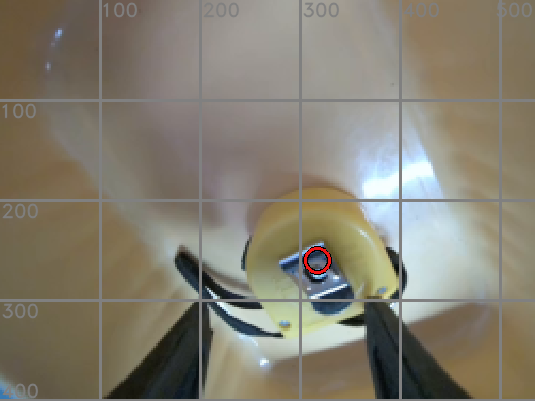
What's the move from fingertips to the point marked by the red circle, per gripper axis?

1.3 cm right / 2.0 cm up / 0.6 cm forward

